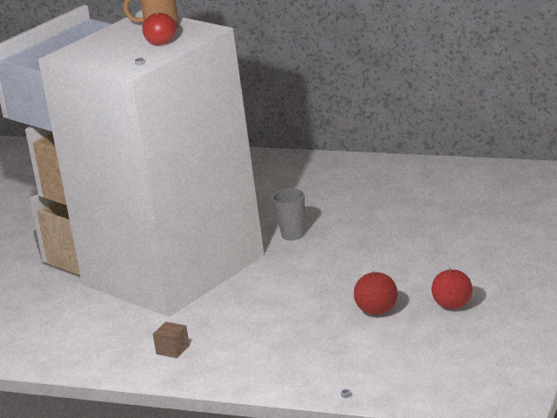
<question>How far from the camera would you say the block at (x=171, y=340) is? A rough figure will do.</question>
<answer>about 10 feet</answer>
<question>Work out how far the cup at (x=290, y=212) is from the camera's viewpoint. A rough figure will do.</question>
<answer>about 11 feet</answer>
<question>Not the pixel distance, the real one: how far is the block at (x=171, y=340) from point (x=78, y=43)? A rough figure will do.</question>
<answer>about 2 feet</answer>
<question>Report the depth value at point (x=161, y=300). A rough figure will do.</question>
<answer>about 11 feet</answer>
<question>need distance point (x=63, y=378) to the cup at (x=290, y=212)
A rough figure will do.</question>
<answer>about 2 feet</answer>
<question>How far off is point (x=254, y=238) from point (x=533, y=188)? A rough figure will do.</question>
<answer>about 2 feet</answer>
